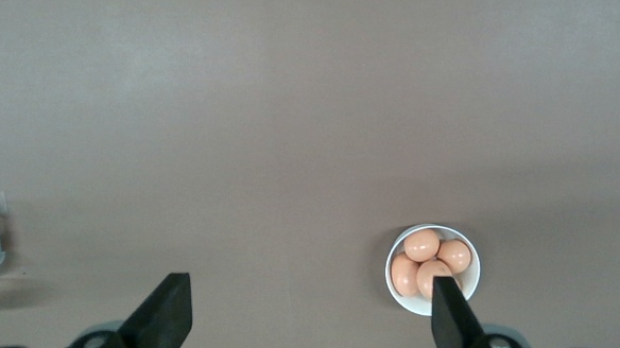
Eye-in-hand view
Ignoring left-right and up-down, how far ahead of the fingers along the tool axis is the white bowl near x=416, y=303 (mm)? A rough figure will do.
332 millimetres more.
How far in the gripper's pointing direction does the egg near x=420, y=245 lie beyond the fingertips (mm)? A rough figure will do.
About 328 millimetres along the axis.
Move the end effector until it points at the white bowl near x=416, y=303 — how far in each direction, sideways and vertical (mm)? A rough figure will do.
108 millimetres to the right and 193 millimetres down, roughly.
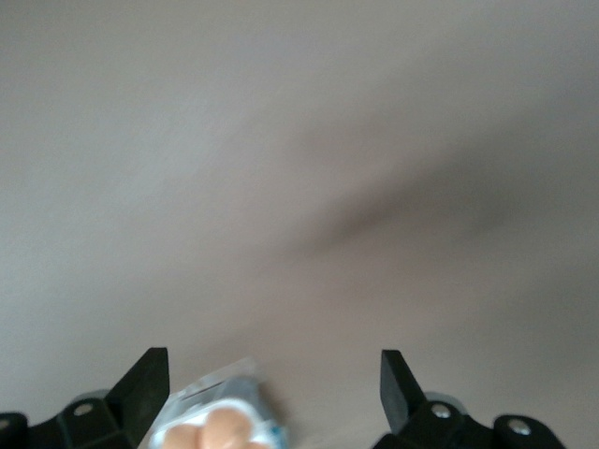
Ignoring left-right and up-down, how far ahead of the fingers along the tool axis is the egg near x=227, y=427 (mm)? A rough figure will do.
128 millimetres more.
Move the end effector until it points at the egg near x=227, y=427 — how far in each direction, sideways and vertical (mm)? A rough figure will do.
51 millimetres to the left and 127 millimetres down, roughly.
